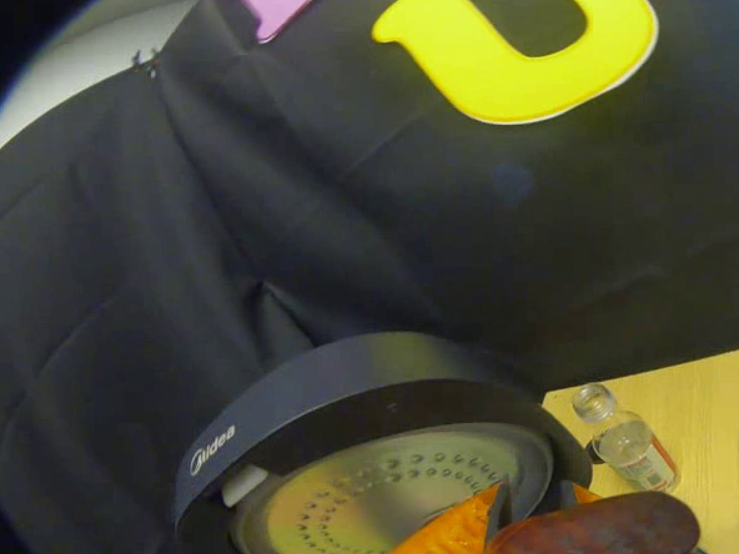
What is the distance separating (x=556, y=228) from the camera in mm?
471

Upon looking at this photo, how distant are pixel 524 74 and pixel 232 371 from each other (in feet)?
2.568

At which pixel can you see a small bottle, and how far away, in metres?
(626, 444), 0.274 metres

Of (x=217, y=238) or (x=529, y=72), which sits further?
(x=217, y=238)

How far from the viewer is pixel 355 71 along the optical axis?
1.735 feet

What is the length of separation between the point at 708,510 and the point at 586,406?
210 mm

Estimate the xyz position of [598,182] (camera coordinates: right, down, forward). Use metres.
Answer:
(0.260, -0.137, 0.409)

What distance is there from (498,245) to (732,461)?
17.34 inches

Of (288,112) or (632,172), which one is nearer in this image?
(632,172)

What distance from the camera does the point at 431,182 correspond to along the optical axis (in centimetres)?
54.5

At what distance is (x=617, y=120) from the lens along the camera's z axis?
1.183 ft

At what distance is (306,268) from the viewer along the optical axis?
77.3 cm

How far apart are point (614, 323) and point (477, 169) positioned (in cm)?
31.6

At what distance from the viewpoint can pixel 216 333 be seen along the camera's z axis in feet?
2.684

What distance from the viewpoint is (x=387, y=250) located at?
0.648 m

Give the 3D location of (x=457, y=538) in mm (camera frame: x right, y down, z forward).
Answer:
(17, 82, 88)

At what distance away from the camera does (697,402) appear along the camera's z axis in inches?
13.98

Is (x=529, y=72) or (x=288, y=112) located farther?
(x=288, y=112)
